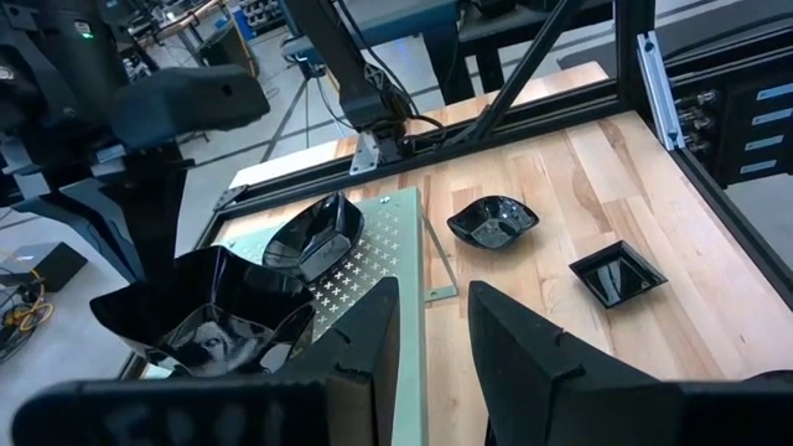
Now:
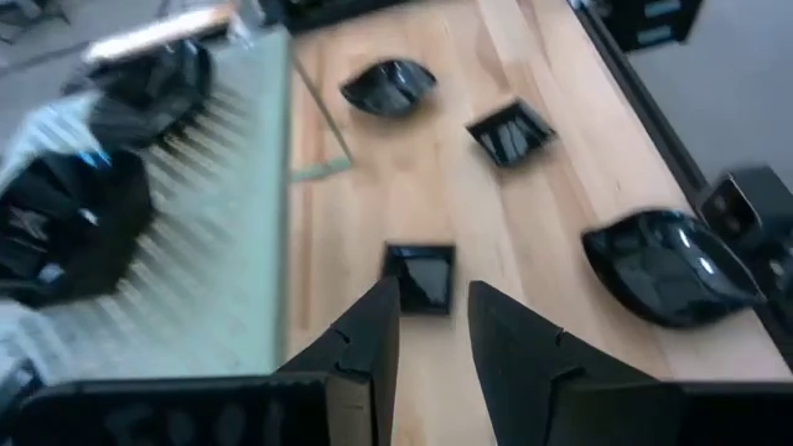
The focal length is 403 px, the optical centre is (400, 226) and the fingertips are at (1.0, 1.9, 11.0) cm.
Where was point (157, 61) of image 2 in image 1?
[315, 212]
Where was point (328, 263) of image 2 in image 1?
[438, 392]
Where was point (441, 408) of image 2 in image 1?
out of view
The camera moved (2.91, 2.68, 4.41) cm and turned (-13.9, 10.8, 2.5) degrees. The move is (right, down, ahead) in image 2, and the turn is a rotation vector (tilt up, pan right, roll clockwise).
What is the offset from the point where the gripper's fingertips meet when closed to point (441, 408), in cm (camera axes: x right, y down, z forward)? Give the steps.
In image 1: out of view, so can't triangulate
Depth by eye ≈ 28.1 cm
Right of the camera = (x - centre x) · depth / focal length = (441 - 400) · 28.1 / 403 = 2.9 cm
Down from the camera = (y - centre y) · depth / focal length = (408 - 226) · 28.1 / 403 = 12.7 cm
Offset = (right, down, depth) - fingertips = (2.9, 12.7, 28.1) - (1.0, 1.9, 11.0) = (1.9, 10.8, 17.1) cm
Between the fingers? no
